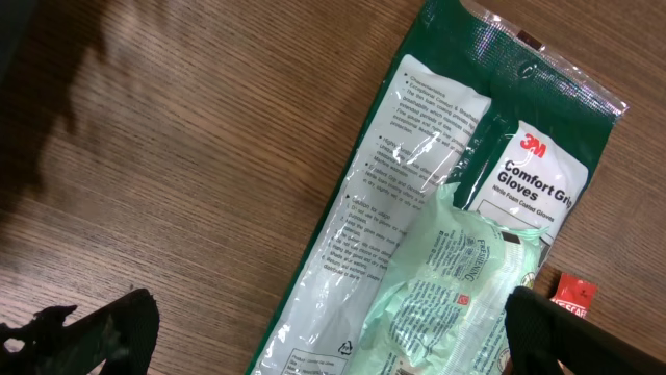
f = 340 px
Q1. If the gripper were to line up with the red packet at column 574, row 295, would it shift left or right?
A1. Right for the red packet at column 574, row 295.

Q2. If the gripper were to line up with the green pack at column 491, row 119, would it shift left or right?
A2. Right for the green pack at column 491, row 119.

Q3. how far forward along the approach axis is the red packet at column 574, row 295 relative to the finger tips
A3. The red packet at column 574, row 295 is 0.081 meters ahead.

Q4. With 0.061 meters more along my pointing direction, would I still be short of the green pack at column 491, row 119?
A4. yes

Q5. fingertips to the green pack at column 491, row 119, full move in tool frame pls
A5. Shift 0.083 meters right, 0.027 meters up and 0.103 meters forward.

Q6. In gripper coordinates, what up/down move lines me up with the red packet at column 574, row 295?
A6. It's 0.074 meters down in the gripper's frame.

